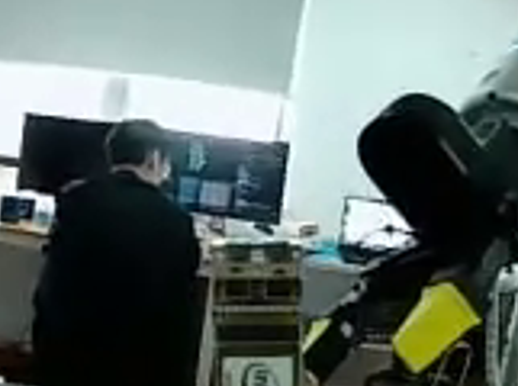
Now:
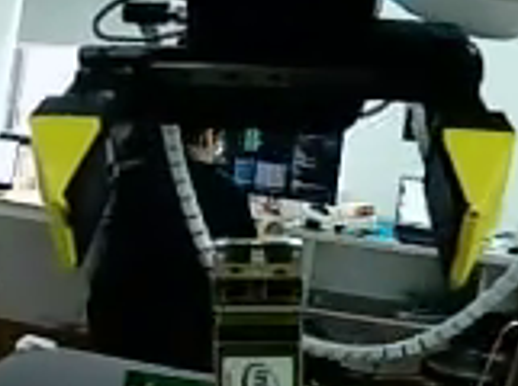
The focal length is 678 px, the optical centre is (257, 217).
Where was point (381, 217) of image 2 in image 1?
[324, 236]
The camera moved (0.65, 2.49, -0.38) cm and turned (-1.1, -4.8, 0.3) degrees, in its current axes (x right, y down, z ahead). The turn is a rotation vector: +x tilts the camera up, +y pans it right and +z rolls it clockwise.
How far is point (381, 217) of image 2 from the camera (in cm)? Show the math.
Same point in image 1: (324, 236)
Lens distortion: small
With the camera's turn undone = (324, 236) rotated by (1.1, 4.8, -0.3) degrees = (382, 223)
Shift in y = 223 − 217 = 6 px, too small to triangulate
Estimated depth ≈ 298.1 cm
